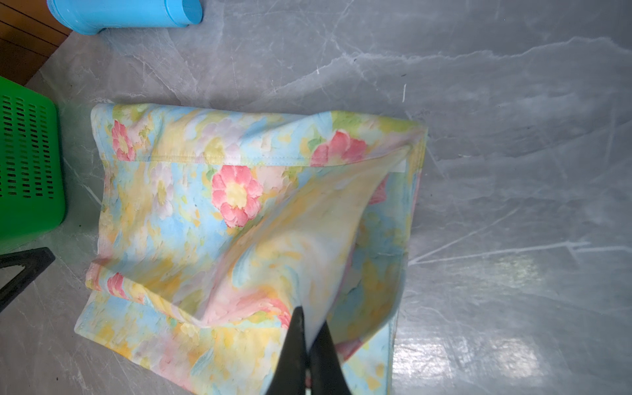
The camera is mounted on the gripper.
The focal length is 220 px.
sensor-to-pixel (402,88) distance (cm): 15.7
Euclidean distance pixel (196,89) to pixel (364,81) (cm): 17.6
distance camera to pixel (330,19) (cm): 17.9
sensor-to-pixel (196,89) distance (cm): 23.5
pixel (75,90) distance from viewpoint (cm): 33.5
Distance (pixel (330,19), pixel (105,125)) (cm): 26.4
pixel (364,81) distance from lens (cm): 16.8
